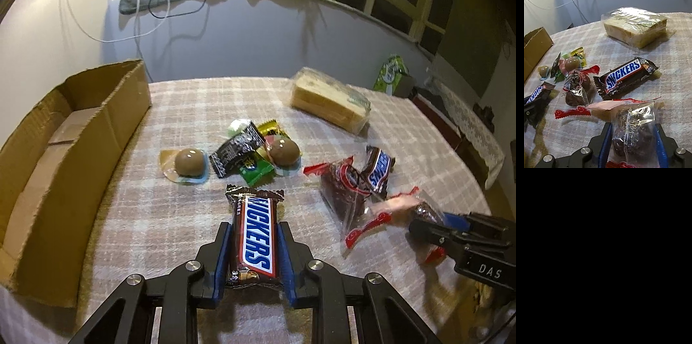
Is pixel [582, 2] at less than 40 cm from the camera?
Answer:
no
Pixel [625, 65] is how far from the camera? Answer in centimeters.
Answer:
16.3 cm
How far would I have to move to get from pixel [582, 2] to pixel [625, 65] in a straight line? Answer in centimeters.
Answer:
72.9 cm
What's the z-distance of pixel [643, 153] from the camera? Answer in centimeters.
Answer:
8.9 cm
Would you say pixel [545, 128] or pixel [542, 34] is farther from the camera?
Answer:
pixel [542, 34]
